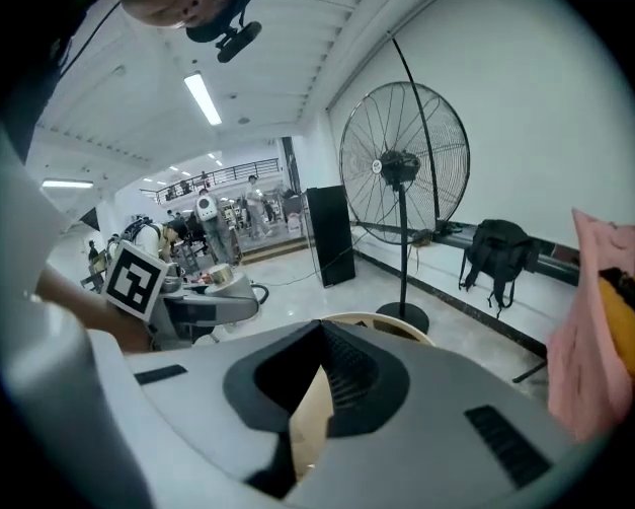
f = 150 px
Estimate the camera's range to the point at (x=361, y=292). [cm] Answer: The point at (x=361, y=292) sits about 163.5 cm away.
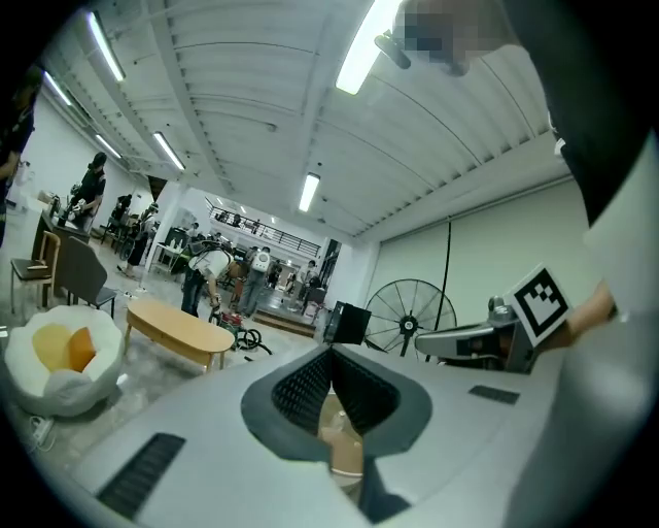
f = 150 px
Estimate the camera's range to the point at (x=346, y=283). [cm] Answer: The point at (x=346, y=283) sits about 445.3 cm away.
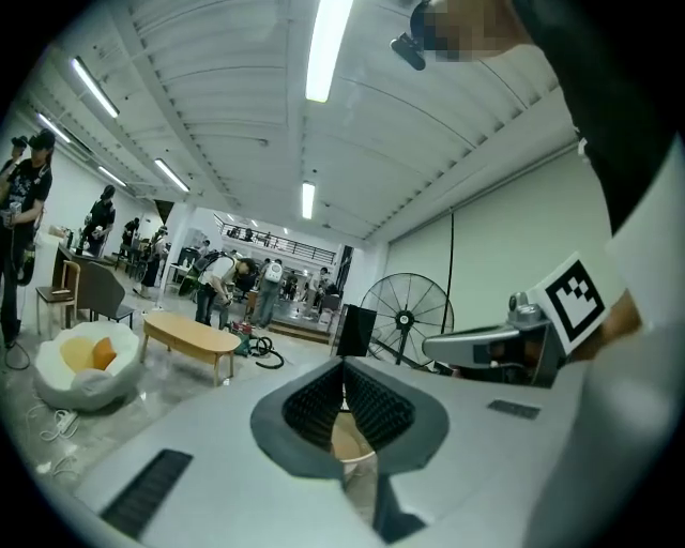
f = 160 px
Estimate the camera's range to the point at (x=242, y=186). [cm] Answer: The point at (x=242, y=186) sits about 324.8 cm away.
